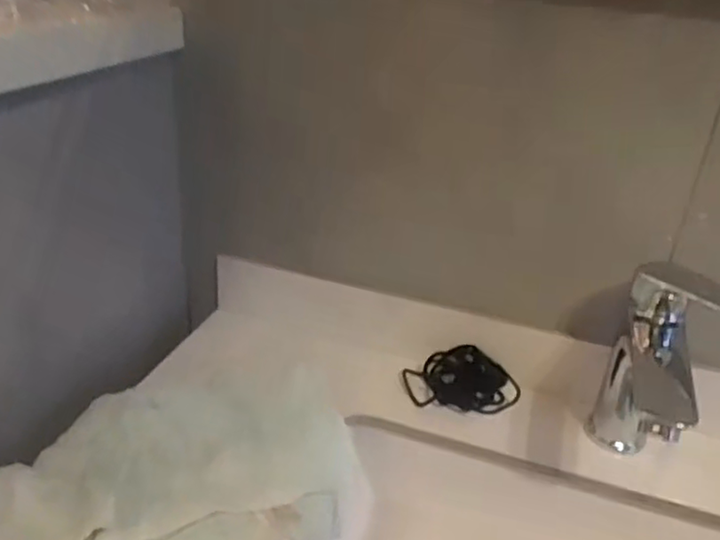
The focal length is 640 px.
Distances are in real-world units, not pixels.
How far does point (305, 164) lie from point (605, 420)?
1.160 ft

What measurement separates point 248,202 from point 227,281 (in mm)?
84

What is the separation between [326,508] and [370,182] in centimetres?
29.3

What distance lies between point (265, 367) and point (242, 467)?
0.116 metres

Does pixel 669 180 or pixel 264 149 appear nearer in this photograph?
pixel 669 180

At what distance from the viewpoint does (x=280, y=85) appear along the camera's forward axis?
0.594 m

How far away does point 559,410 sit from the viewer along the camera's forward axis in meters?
0.576

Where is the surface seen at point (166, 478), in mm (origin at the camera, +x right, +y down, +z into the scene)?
(-137, 147, 455)

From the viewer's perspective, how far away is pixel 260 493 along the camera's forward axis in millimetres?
456

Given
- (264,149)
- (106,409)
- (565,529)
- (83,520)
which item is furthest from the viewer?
(264,149)

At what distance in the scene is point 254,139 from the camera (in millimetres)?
615

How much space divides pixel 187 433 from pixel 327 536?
131 mm

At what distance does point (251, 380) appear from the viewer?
559mm

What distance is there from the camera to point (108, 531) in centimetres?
40.5

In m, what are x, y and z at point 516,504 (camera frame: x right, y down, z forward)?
(0.138, 0.207, 0.570)

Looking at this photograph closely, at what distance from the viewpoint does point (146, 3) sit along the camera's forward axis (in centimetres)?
50.3

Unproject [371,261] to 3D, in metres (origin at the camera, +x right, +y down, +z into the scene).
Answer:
(0.011, -0.008, 0.618)

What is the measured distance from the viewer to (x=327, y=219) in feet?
2.047

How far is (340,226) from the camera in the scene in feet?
2.043

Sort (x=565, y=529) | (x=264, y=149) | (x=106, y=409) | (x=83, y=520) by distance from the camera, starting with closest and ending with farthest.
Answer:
1. (x=83, y=520)
2. (x=106, y=409)
3. (x=565, y=529)
4. (x=264, y=149)

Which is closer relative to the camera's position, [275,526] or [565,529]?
[275,526]

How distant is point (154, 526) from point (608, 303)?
39.4cm
